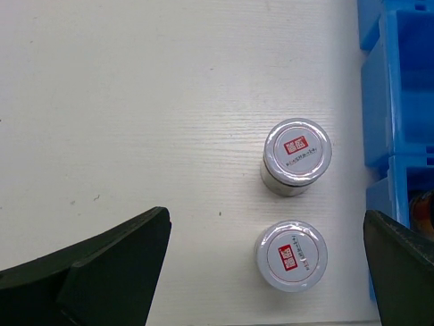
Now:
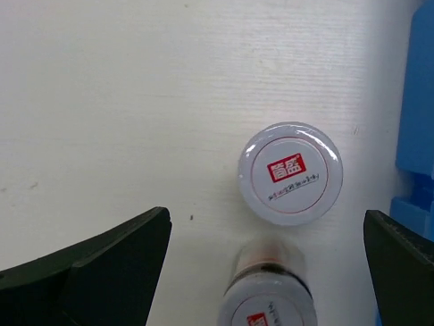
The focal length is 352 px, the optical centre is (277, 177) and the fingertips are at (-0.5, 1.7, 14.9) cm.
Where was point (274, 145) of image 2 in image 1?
[286, 132]
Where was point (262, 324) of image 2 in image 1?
[289, 253]
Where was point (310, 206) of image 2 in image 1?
[313, 169]
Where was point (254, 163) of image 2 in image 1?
[275, 144]
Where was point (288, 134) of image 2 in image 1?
[294, 124]
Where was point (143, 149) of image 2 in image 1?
[182, 165]
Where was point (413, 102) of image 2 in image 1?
[369, 115]
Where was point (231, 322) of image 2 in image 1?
[267, 254]
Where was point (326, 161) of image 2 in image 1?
[320, 139]
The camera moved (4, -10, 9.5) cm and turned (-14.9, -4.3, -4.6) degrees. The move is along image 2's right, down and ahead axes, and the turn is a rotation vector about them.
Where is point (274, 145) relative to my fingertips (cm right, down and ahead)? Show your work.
In image 1: (286, 132)
Lens distortion: small
Without the rotation = (286, 132) rotated by (14.9, 4.3, 4.6) degrees = (322, 35)
Disparity in y = 35 - 145 = -110 px
Pixels from centre = 35 - 177 = -142 px
Depth = (focal length · move down - pixels from centre · move ahead) / disparity = (352 · (-10) - (-142) · 9.5) / (-110) = (-3520 - (-1349)) / (-110) = -2171 / (-110) = 19.7 cm
Right of the camera = (x - centre x) · depth / focal length = (274 - 277) · 19.7 / 352 = -0.2 cm
Down from the camera = (y - centre y) · depth / focal length = (145 - 177) · 19.7 / 352 = -1.8 cm
Offset = (right, down, depth) - fingertips = (-0.2, -1.8, 19.7) - (-0.5, 1.7, 14.9) = (0.3, -3.5, 4.8) cm
Would closing now pinch that exact spot? no
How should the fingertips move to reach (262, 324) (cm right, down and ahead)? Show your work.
In image 1: (289, 253)
Lens distortion: small
Without the rotation = (289, 253) rotated by (14.9, 4.3, 4.6) degrees = (313, 162)
Disparity in y = 162 - 324 = -162 px
Pixels from centre = 162 - 177 = -15 px
Depth = (focal length · move down - pixels from centre · move ahead) / disparity = (352 · (-10) - (-15) · 9.5) / (-162) = (-3520 - (-142.5)) / (-162) = -3377.5 / (-162) = 20.8 cm
Right of the camera = (x - centre x) · depth / focal length = (262 - 277) · 20.8 / 352 = -0.9 cm
Down from the camera = (y - centre y) · depth / focal length = (324 - 177) · 20.8 / 352 = 8.7 cm
Offset = (right, down, depth) - fingertips = (-0.9, 8.7, 20.8) - (-0.5, 1.7, 14.9) = (-0.4, 7.0, 5.9) cm
Would closing now pinch that exact spot? no
